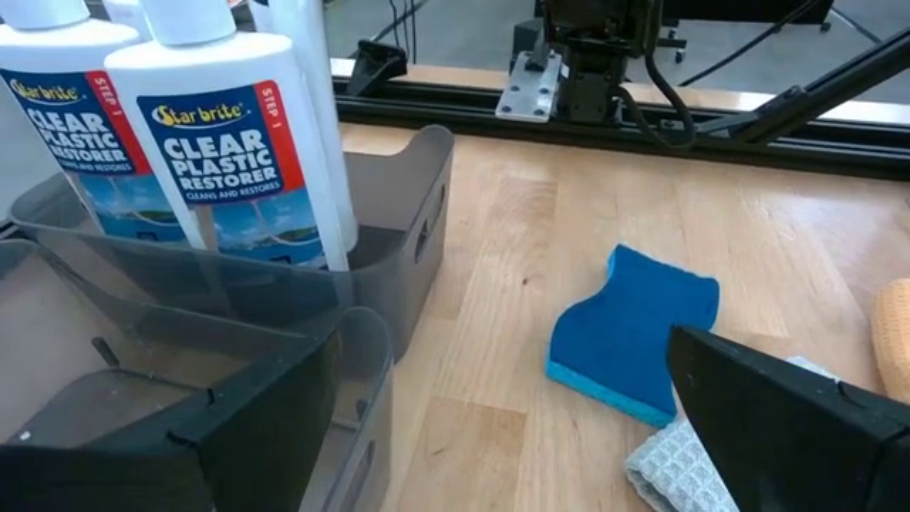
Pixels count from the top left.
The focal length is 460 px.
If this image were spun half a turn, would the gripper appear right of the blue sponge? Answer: yes
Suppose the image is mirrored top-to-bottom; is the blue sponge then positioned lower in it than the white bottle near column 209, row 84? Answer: no
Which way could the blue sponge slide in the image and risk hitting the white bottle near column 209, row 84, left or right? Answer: left
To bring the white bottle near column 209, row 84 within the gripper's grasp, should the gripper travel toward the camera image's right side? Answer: no
